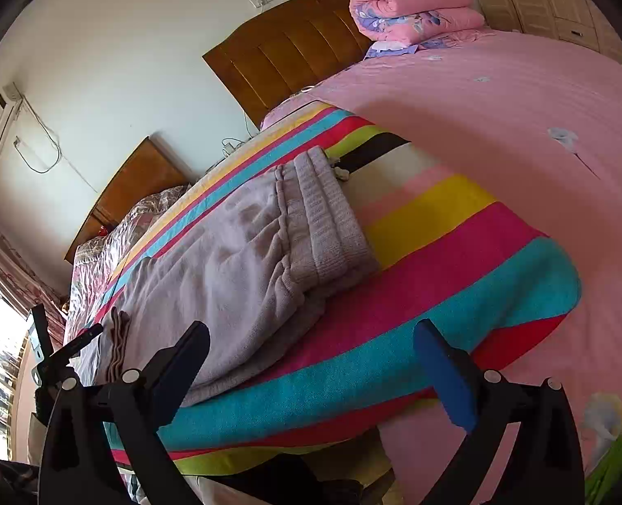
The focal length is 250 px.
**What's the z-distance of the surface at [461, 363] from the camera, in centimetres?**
7.0 cm.

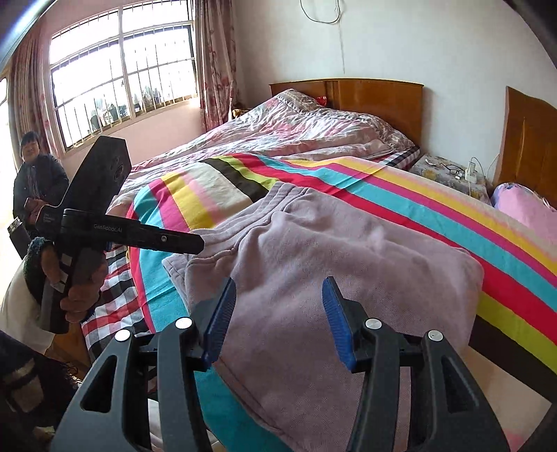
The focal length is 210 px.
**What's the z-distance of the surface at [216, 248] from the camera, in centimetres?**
23.3 cm.

